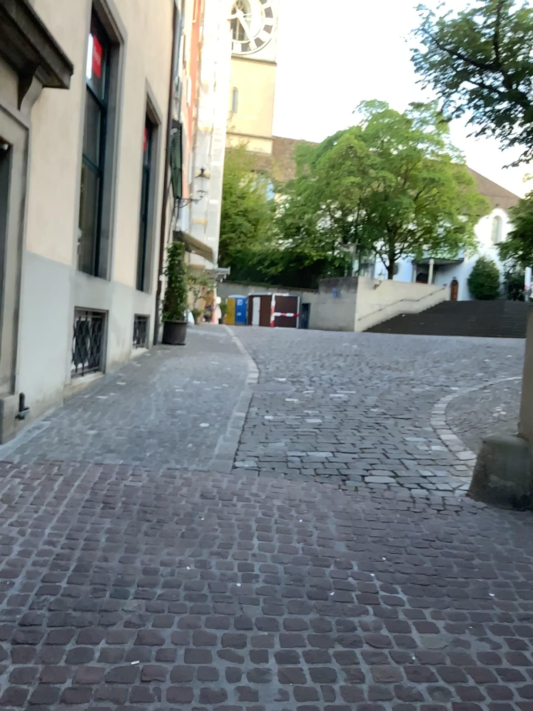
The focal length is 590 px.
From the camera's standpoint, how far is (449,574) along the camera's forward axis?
9.89 ft

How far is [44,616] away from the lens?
2.43m

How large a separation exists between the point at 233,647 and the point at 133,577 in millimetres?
703

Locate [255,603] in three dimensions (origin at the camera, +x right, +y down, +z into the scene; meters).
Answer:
(-0.04, 1.13, 2.64)

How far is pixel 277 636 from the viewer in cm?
239

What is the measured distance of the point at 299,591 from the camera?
277cm

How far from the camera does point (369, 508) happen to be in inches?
154

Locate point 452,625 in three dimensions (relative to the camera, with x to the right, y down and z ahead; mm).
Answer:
(803, 1189, 2547)

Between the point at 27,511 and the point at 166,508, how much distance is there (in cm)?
81

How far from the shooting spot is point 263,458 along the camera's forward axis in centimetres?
486

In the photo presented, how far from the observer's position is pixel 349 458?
487 centimetres

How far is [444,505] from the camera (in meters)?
4.02

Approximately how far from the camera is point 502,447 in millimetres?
4023

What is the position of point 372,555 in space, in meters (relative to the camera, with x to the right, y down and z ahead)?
(0.57, 1.12, 3.20)

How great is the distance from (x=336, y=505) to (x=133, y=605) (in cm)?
173

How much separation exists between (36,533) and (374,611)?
182 cm
